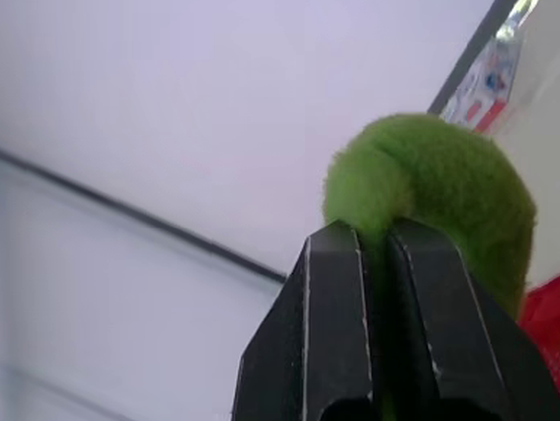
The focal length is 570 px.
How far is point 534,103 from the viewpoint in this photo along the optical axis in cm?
47.4

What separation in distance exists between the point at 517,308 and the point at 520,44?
56.5 cm

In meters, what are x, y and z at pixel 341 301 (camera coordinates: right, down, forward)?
(0.007, 0.011, 0.068)

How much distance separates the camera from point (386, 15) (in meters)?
0.842

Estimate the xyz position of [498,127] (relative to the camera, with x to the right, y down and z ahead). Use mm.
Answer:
(218, -83, 551)

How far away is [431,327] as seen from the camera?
6.3 cm

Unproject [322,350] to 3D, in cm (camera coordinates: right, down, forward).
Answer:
(0.5, 1.5, 6.2)

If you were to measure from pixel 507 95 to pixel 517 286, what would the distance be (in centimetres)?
50.9

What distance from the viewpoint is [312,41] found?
2.995 ft

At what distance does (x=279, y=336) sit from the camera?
0.223 ft

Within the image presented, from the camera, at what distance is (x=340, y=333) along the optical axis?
0.209 feet

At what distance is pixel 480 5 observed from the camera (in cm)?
78.7

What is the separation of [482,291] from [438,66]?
34.30 inches

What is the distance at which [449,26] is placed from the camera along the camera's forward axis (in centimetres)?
82.5

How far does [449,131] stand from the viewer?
100 millimetres

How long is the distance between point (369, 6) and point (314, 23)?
0.095 m
